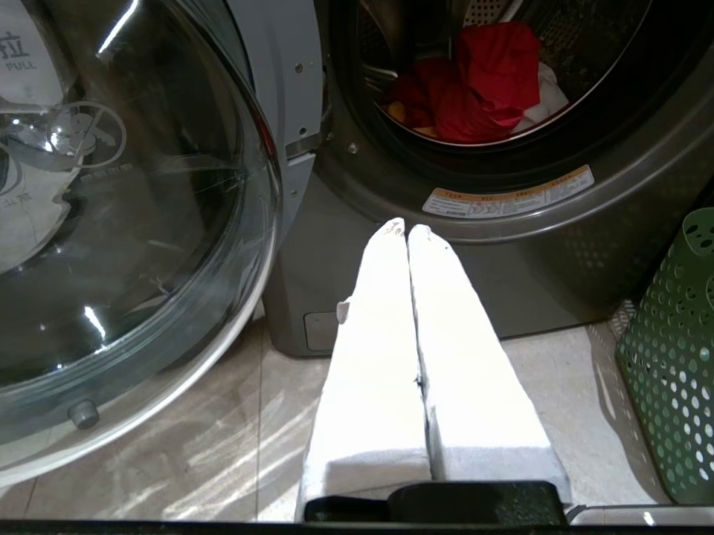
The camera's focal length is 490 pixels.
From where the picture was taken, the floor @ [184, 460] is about seven hundred fifty-two millimetres away.
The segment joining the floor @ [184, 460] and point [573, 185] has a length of seven hundred thirteen millimetres.
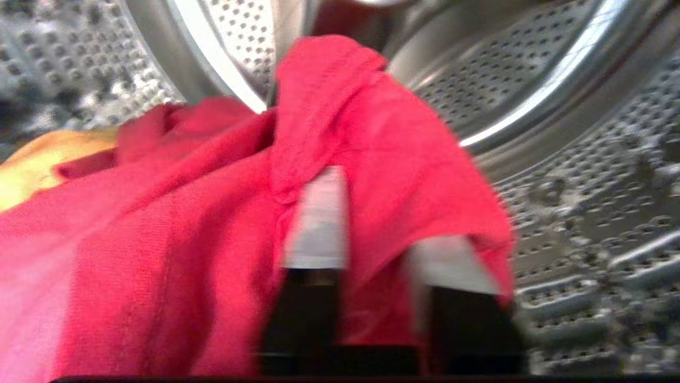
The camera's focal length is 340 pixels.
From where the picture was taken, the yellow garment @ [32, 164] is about two hundred eleven millimetres away.
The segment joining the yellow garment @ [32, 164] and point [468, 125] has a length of four hundred twenty millimetres.
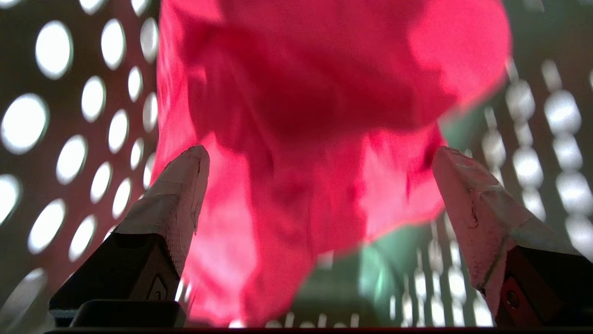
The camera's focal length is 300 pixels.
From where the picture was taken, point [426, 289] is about two hundred fifty-seven millimetres away.
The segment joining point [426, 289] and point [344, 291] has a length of ninety-seven millimetres.
